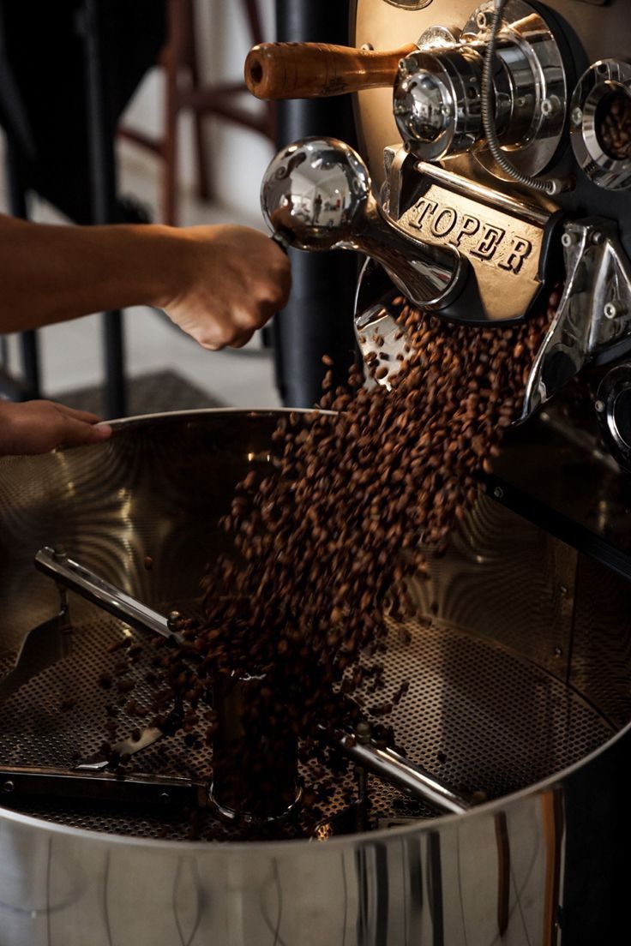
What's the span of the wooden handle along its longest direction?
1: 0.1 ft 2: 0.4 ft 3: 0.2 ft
2: 0.4 ft
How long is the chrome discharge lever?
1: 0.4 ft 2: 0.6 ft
2: 0.6 ft
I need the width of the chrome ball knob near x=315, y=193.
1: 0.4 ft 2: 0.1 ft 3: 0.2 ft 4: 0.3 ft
4: 0.3 ft
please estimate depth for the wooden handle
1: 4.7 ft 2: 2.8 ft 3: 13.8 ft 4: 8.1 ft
1: 4.7 ft
